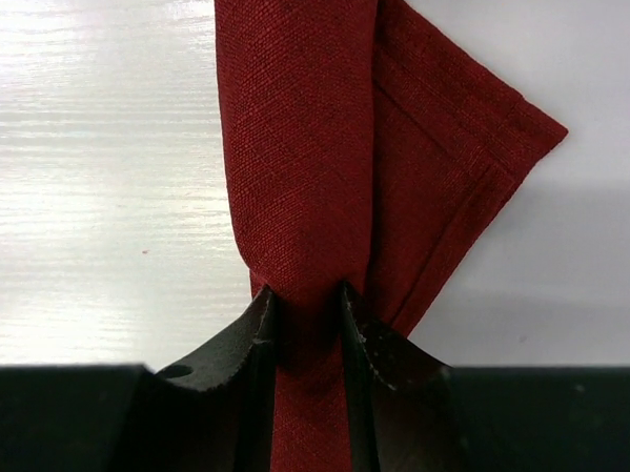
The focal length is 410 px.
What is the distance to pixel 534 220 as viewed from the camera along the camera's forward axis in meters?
0.139

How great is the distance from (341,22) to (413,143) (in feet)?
0.148

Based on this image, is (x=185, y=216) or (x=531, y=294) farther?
(x=185, y=216)

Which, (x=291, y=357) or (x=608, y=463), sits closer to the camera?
(x=608, y=463)

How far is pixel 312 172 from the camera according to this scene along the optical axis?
0.412ft

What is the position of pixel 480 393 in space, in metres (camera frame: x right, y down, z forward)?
(0.013, 0.012, 0.031)

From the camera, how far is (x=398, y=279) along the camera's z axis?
0.152 m

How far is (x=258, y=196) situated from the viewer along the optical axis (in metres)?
0.129

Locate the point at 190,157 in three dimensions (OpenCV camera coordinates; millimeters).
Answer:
(-48, -31, 159)

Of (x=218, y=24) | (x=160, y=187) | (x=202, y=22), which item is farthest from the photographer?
(x=160, y=187)

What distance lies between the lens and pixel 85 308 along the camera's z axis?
191mm

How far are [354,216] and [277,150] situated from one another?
33mm

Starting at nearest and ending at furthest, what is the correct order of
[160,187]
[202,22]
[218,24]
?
[218,24]
[202,22]
[160,187]

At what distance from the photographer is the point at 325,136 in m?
0.124

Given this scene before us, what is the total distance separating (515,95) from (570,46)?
0.020 meters

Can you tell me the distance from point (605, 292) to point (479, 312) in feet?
0.137

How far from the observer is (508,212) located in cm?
14.0

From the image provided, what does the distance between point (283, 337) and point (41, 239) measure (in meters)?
0.127

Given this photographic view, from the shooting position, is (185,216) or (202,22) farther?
(185,216)

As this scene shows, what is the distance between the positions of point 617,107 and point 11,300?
0.263 meters

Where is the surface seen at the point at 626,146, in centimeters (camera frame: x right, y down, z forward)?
(9.7, -2.8, 12.7)

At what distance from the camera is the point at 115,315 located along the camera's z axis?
18.9 cm

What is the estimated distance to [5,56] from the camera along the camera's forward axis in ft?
0.539
